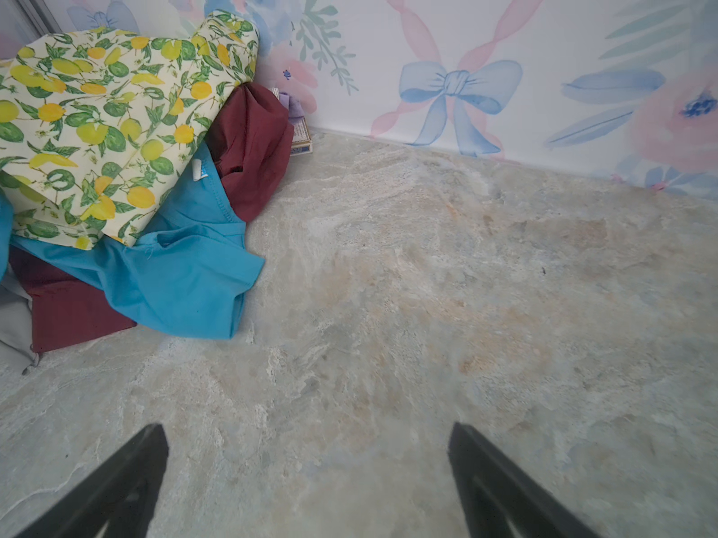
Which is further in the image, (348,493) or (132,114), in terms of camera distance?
(132,114)

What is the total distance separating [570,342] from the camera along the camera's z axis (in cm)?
33.0

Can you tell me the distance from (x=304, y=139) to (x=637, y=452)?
46.0cm

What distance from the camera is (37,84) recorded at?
0.247m

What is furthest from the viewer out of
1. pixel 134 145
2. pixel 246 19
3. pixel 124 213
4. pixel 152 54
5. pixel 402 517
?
pixel 246 19

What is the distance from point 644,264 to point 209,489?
0.486 meters

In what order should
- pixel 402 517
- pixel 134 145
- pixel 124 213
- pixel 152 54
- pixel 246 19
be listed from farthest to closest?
pixel 246 19
pixel 152 54
pixel 134 145
pixel 124 213
pixel 402 517

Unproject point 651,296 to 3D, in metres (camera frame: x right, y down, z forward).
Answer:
(0.293, 0.026, 0.365)

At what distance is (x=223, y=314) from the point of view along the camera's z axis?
0.960ft

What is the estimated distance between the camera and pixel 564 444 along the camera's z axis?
28.3cm

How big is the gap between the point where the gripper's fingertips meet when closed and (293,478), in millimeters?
192

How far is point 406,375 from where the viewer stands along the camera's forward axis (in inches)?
11.68

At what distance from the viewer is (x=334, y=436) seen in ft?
0.865

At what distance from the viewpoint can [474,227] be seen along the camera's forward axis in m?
0.394

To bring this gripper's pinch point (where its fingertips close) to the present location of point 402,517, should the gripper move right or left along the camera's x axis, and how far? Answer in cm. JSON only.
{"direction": "right", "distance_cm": 4.9}

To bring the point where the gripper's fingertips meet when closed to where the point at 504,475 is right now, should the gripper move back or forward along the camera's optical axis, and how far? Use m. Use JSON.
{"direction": "back", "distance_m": 0.020}

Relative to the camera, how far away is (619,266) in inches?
15.01

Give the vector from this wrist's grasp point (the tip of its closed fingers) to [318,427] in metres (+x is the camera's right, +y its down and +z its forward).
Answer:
(-0.021, 0.082, 0.172)

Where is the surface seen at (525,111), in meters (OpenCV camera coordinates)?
(0.208, -0.190, 0.430)

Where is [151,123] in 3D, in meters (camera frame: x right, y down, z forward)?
(-0.224, -0.148, 0.292)

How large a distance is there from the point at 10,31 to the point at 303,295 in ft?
2.145

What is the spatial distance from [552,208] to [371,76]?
28.5 centimetres

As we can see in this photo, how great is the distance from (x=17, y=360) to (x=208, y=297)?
20.1 cm

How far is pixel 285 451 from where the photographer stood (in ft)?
0.829

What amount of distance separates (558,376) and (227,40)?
0.503m

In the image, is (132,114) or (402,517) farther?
(132,114)

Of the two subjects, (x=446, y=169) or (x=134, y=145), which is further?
(x=446, y=169)
